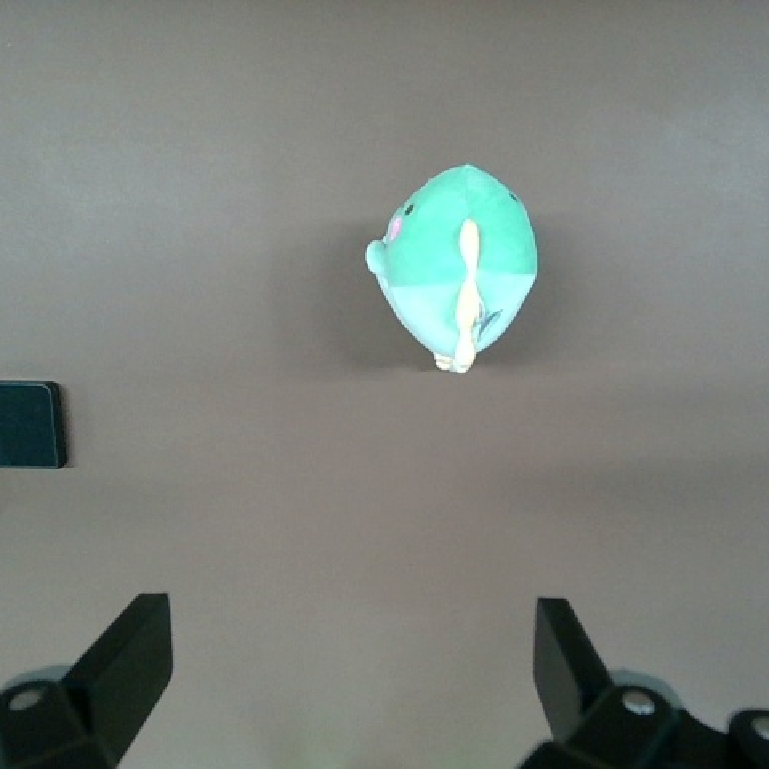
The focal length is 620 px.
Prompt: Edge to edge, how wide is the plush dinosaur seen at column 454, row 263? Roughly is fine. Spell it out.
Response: One hundred twelve millimetres

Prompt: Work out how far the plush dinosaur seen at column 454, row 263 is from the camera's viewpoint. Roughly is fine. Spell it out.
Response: Three hundred eighty-nine millimetres

